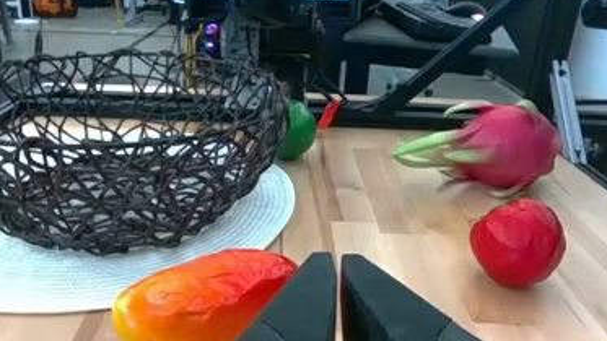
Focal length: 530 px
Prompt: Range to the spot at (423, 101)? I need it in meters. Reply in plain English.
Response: Relative to the camera, the spot at (423, 101) sits at a depth of 0.776 meters.

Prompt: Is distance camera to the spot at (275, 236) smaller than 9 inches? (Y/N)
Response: N

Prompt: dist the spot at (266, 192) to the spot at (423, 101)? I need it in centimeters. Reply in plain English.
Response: The vector from the spot at (266, 192) to the spot at (423, 101) has a length of 36.2 centimeters.

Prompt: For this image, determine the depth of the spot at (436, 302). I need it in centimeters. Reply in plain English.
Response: The estimated depth of the spot at (436, 302) from the camera is 38.1 centimeters.

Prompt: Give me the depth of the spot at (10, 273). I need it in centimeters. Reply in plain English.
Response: From where the picture was taken, the spot at (10, 273) is about 38.2 centimeters away.

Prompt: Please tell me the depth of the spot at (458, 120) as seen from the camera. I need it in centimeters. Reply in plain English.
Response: The camera is separated from the spot at (458, 120) by 73.3 centimeters.

